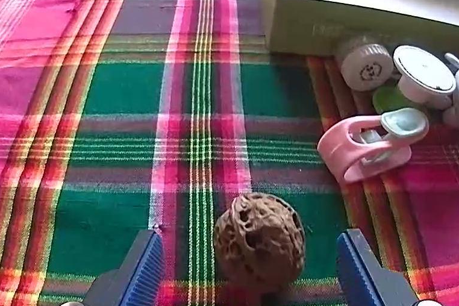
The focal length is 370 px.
The vector from the carved brown walnut seen at (259, 241) to the plaid tablecloth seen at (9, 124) has a length of 13 centimetres.
As for the carved brown walnut and the plaid tablecloth, the farther away is the plaid tablecloth.
Width-wise, the carved brown walnut comes in at 3 centimetres.
